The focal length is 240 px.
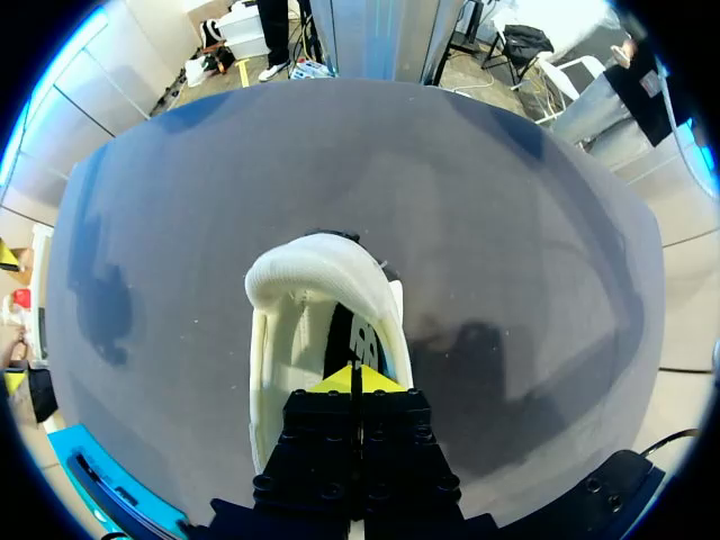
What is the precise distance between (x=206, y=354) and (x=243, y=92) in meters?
0.319

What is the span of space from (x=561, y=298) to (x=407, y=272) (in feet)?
0.588

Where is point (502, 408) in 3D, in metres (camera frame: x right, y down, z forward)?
(0.138, 0.127, 0.170)

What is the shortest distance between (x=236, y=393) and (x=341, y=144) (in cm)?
25.0

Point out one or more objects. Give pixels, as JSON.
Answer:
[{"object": "padded heel collar", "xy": [315, 276]}]

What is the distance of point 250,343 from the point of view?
0.590ft

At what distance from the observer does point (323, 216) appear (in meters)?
0.194

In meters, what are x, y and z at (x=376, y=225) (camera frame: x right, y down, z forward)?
(0.015, -0.041, 0.193)

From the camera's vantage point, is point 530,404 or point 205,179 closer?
point 530,404

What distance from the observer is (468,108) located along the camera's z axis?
21.2 centimetres

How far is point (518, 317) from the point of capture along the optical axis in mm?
181

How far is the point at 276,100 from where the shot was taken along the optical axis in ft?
0.703

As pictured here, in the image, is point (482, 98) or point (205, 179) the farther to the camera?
point (482, 98)

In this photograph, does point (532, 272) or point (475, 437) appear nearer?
point (475, 437)

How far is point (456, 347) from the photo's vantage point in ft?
0.587

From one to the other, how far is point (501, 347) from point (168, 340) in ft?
1.055

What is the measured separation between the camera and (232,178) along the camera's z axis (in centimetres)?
20.1

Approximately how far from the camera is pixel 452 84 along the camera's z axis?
112.7 centimetres
